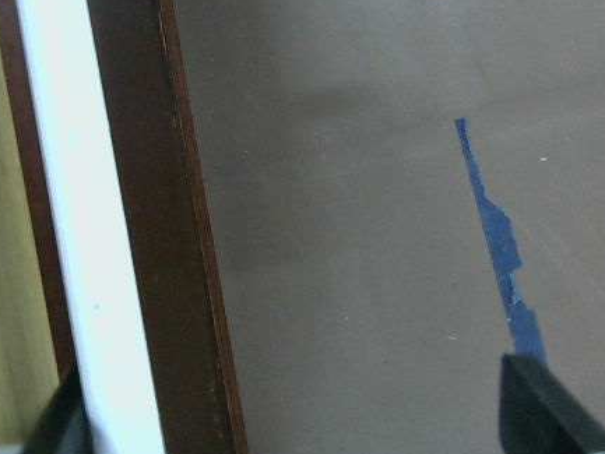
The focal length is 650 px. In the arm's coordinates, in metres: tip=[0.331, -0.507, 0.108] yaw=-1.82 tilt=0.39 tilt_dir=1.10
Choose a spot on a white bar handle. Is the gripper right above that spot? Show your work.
White bar handle: pixel (66, 112)
Where the gripper would land: (382, 280)
Offset right in the image ≈ -0.027 m
Offset up in the image ≈ 0.065 m
Image right, in the arm's axes = (cos(yaw), sin(yaw)) = (cos(-1.82), sin(-1.82)) = (-0.247, -0.969)
Image up, in the arm's axes = (-sin(yaw), cos(yaw)) = (0.969, -0.247)
Move = offset right × image right + offset up × image up = -0.027 × (-0.247, -0.969) + 0.065 × (0.969, -0.247) = (0.070, 0.010) m
Goal = tip + move = (0.331, -0.507) + (0.070, 0.010) = (0.401, -0.497) m
Length of the move = √(0.070² + 0.010²) = 0.071 m
Lined up (within 0.02 m)? 0.071 ≥ 0.02, so no
